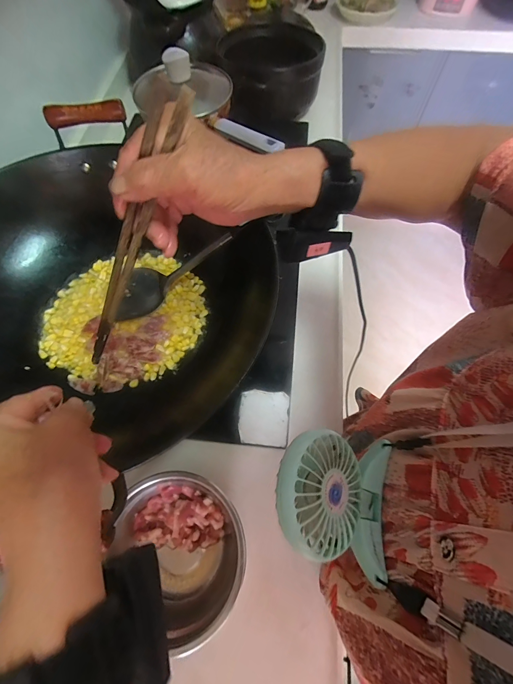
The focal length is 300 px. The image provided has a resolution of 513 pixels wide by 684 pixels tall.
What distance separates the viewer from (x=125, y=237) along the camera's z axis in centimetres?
23.4

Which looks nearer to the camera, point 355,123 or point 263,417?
point 263,417

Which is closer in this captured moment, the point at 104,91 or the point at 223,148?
the point at 223,148

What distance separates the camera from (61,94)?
74.5 cm

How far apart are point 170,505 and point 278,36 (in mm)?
976

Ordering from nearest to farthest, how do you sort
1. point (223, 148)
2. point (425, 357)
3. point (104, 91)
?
point (223, 148) → point (425, 357) → point (104, 91)

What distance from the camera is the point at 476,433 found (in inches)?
6.86

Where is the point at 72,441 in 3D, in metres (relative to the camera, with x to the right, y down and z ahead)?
(-0.102, 0.055, 0.167)

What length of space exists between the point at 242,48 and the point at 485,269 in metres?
0.84

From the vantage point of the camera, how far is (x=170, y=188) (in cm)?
19.8

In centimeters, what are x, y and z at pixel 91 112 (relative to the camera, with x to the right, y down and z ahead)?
(-23.1, -31.9, 42.3)

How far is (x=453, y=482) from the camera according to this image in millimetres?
183

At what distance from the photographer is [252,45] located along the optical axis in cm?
72.0

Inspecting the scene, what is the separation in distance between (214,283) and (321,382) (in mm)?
231

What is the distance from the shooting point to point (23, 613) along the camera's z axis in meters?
0.12

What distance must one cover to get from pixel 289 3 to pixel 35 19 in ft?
2.36

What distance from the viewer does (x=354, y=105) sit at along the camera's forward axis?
45.57 inches

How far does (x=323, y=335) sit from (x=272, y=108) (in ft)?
1.75

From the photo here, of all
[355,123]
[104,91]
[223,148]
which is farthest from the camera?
[355,123]

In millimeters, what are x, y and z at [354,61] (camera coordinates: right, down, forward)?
(325, -929, 1003)

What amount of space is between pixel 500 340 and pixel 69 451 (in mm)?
281

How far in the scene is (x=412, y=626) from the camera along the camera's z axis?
0.17m

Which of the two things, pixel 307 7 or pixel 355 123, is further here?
pixel 355 123
